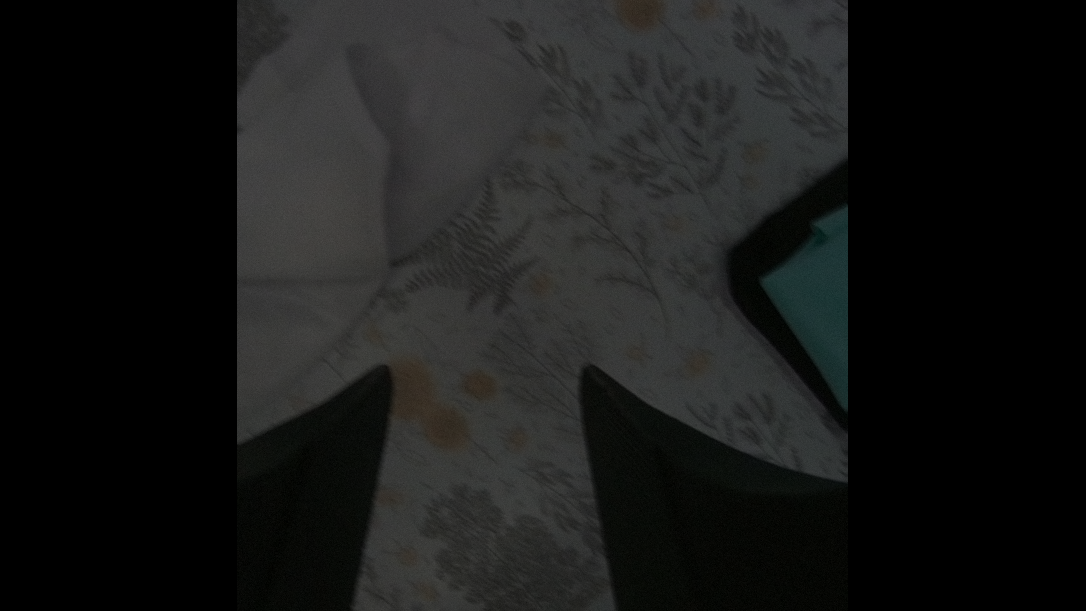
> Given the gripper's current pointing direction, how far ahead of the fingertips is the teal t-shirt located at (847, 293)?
97 mm
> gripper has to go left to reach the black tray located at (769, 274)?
no
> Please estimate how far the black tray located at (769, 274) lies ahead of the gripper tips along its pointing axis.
110 mm
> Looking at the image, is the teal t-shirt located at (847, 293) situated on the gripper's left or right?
right
